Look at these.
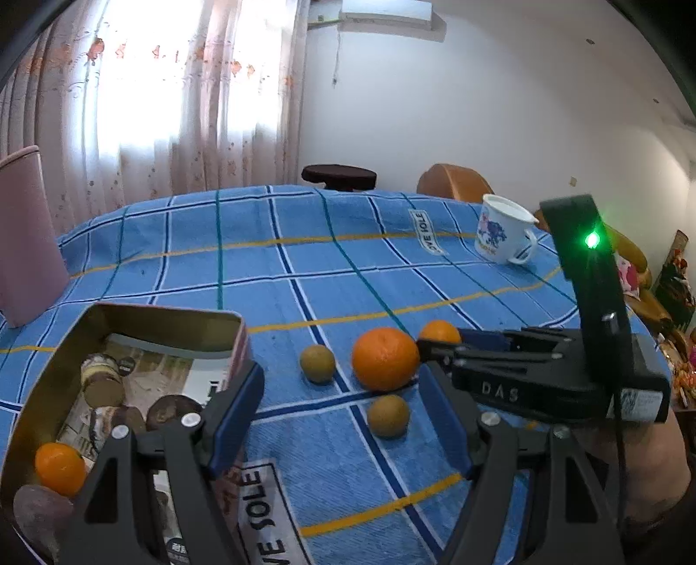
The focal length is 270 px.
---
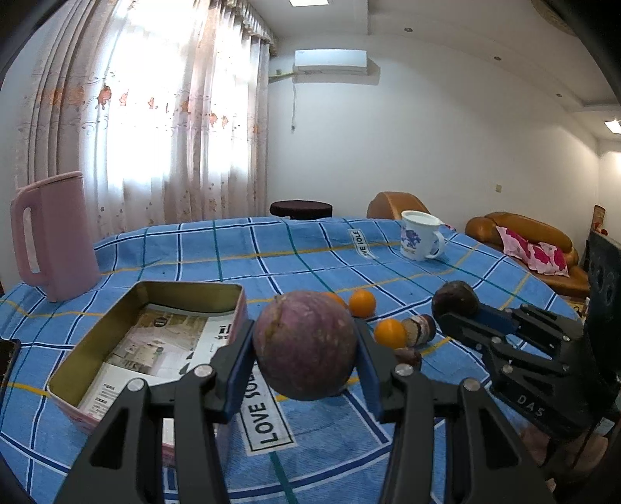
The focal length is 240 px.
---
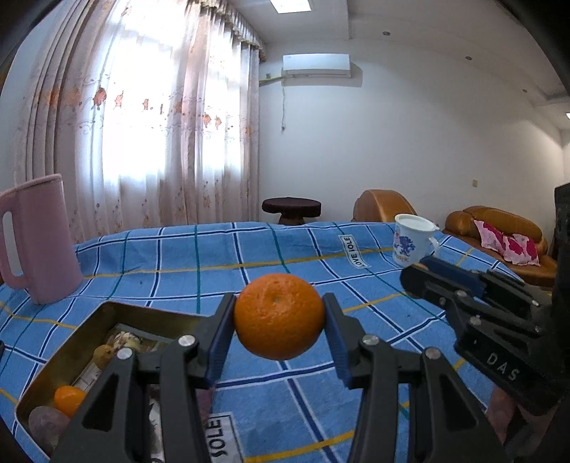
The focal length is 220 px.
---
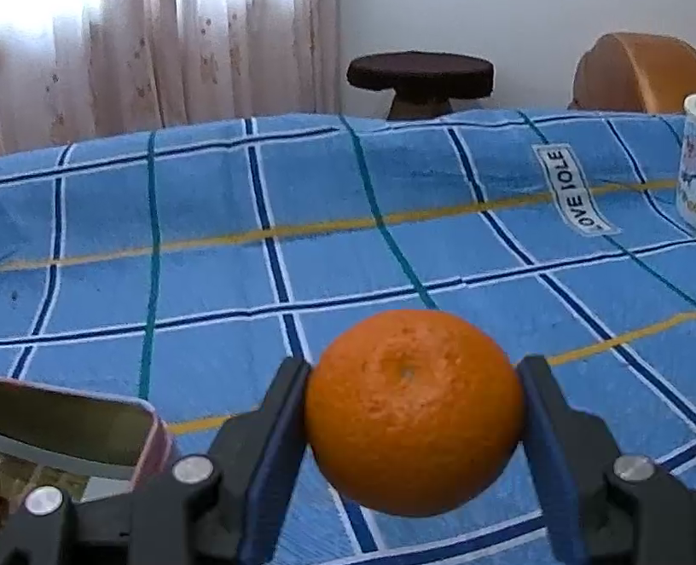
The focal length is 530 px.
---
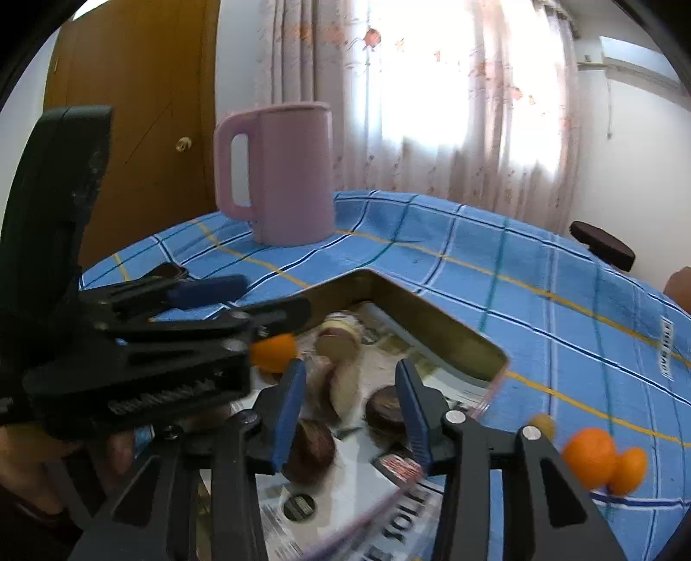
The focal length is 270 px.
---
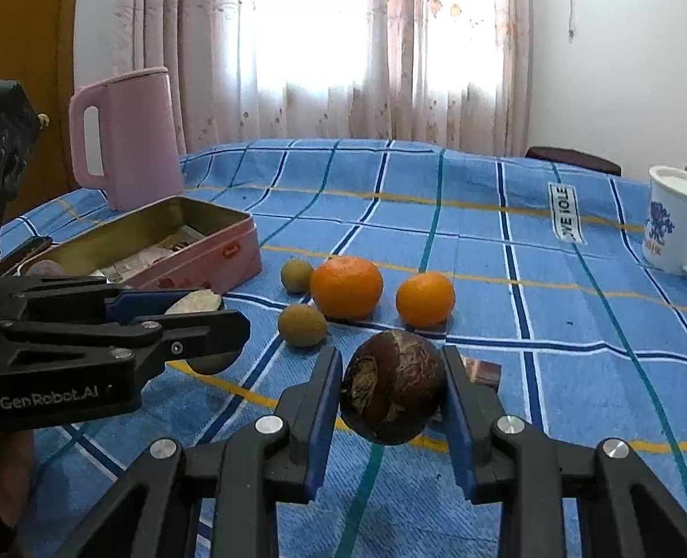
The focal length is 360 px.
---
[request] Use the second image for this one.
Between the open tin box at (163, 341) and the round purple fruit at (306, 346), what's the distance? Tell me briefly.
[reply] Roughly 22 centimeters in a straight line.
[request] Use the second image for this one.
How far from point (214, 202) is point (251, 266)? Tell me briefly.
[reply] Around 149 centimeters, point to point.
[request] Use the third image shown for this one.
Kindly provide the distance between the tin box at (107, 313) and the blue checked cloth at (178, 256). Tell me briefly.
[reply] Looks like 20 centimeters.
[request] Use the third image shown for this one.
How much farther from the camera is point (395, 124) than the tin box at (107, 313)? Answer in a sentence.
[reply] Point (395, 124) sits 179 centimeters further back.
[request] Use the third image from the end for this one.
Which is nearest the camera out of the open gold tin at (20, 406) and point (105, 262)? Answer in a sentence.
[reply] The open gold tin at (20, 406) is the nearer one.
